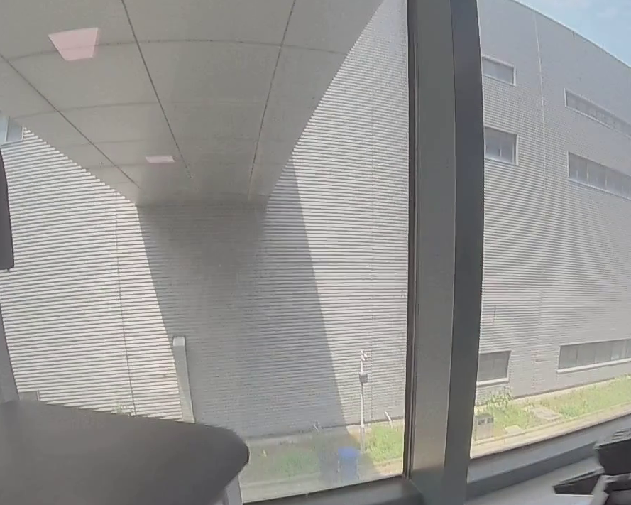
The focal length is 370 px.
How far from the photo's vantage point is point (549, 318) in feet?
2.887

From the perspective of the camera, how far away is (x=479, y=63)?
2.225ft

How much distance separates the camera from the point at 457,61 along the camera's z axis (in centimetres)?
66.0

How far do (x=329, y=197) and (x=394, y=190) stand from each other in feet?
0.477

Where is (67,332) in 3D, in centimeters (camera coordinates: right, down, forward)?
(-48.5, 12.6, 64.1)

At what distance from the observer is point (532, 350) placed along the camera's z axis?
86.4 centimetres

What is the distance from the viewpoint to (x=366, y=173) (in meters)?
0.783

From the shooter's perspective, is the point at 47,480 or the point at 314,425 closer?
the point at 47,480

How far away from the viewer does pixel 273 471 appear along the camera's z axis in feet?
2.321

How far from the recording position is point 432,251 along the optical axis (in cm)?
71.0

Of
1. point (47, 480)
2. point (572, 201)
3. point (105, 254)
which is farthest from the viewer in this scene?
point (572, 201)

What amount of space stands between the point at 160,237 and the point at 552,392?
42.85 inches

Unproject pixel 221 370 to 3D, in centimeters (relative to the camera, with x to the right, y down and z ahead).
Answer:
(-19.3, 22.6, 70.1)

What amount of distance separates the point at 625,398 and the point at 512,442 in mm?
585

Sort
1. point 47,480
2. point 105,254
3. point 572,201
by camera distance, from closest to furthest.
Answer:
point 47,480, point 105,254, point 572,201

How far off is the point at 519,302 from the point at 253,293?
2.168ft

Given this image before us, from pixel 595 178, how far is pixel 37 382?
150.7 cm

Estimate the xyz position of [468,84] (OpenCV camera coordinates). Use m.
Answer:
(0.277, -0.335, 0.662)

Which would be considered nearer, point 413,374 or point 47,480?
point 47,480

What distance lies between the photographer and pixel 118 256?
0.673 m

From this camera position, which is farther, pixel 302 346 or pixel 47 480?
pixel 302 346

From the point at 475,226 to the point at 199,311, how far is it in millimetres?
543

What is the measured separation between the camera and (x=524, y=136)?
876 millimetres
